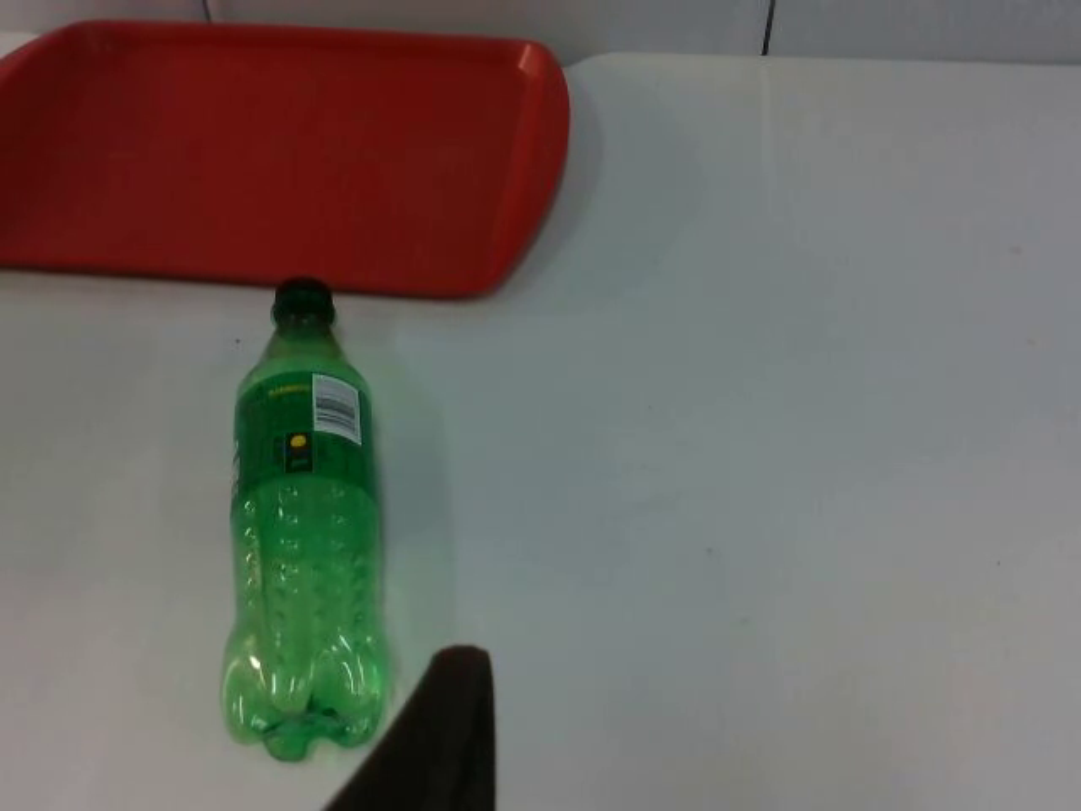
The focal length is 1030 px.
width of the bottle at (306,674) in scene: 59 millimeters
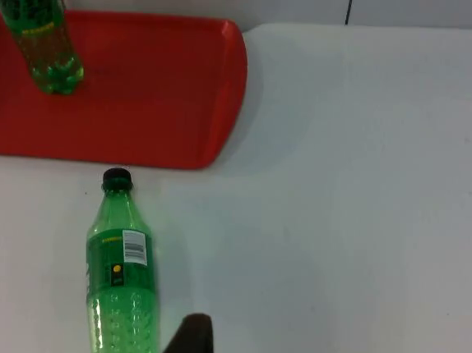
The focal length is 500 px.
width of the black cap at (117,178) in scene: 28 millimeters
